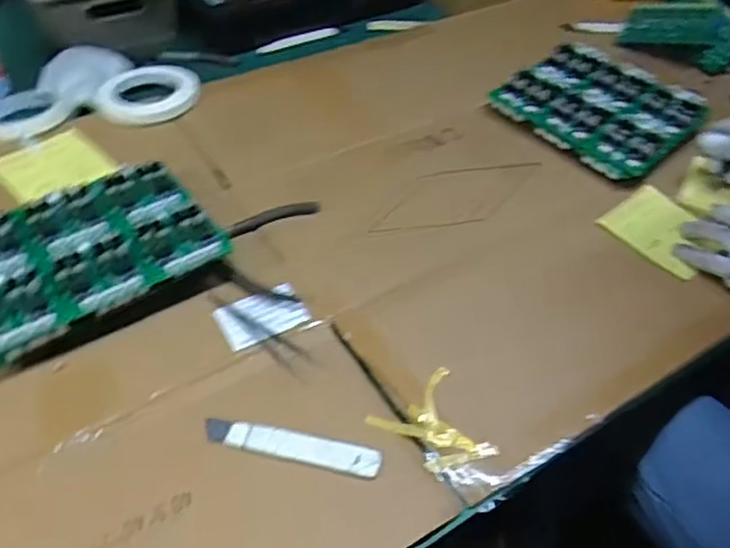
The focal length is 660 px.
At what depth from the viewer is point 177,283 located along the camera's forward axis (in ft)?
1.95

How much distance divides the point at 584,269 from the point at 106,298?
43.5cm

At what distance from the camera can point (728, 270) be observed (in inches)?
23.10

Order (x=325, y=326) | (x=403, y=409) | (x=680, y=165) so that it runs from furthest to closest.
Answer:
(x=680, y=165) > (x=325, y=326) > (x=403, y=409)

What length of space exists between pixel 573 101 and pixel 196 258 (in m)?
0.46

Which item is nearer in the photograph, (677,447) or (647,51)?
(677,447)

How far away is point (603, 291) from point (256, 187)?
36.9 centimetres

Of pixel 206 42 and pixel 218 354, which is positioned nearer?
pixel 218 354

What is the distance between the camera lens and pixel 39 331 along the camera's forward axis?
0.53 metres

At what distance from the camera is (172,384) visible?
0.54m

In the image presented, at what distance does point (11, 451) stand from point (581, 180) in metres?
0.59

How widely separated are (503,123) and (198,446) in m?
0.51

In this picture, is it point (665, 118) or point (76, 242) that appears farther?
point (665, 118)

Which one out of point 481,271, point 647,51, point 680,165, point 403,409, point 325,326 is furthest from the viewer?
point 647,51

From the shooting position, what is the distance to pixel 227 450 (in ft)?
1.61

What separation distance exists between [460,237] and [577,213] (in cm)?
13.1

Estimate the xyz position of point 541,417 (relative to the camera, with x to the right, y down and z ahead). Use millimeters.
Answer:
(143, 117, 526)

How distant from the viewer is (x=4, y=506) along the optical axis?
0.47 meters

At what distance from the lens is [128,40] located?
2.870 feet

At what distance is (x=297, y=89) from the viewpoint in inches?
31.42

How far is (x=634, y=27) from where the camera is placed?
0.90 m

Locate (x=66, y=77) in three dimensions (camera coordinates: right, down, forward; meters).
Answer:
(-0.357, -0.235, 0.811)

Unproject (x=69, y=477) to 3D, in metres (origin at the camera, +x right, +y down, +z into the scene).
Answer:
(-0.210, 0.144, 0.481)
